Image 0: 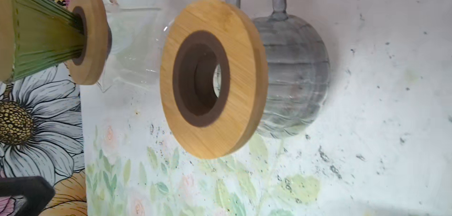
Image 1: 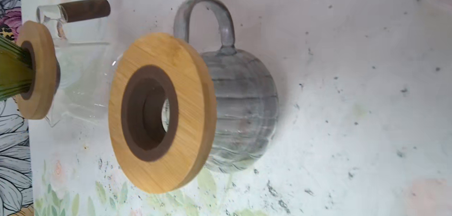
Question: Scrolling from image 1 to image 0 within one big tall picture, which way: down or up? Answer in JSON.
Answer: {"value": "down"}

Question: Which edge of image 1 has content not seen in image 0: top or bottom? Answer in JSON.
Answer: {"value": "top"}

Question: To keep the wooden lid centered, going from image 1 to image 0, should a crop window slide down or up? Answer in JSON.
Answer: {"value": "up"}

